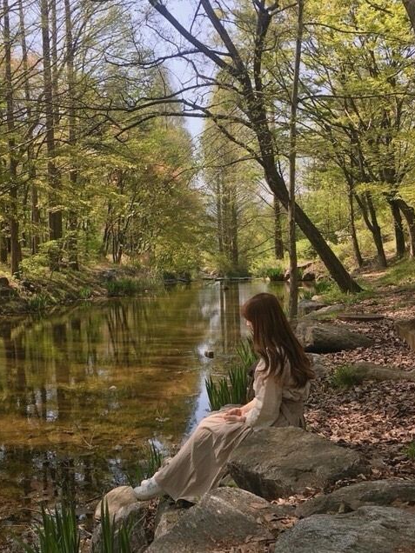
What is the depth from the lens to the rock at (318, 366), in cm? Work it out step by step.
Edges: (313, 353), (322, 378)
Real size across the line of sight ~ 30.4 cm
Apparent size = sqrt((322 - 313)**2 + (378 - 353)**2) = 27 px
Focal length ~ 560 px
Distance from the camera = focal length * real size / apparent size = 560 * 30.4 / 27 = 630.5 cm
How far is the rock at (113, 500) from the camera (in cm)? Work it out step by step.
Edges: (94, 517), (133, 489)
Real size across the line of sight ~ 32.5 cm
Apparent size = sqrt((133 - 94)**2 + (517 - 489)**2) = 48 px
Distance from the camera = focal length * real size / apparent size = 560 * 32.5 / 48 = 379.2 cm
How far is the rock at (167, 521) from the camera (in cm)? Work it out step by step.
Edges: (180, 505), (153, 539)
Real size across the line of sight ~ 23.3 cm
Apparent size = sqrt((180 - 153)**2 + (539 - 505)**2) = 43 px
Distance from the camera = focal length * real size / apparent size = 560 * 23.3 / 43 = 303.4 cm
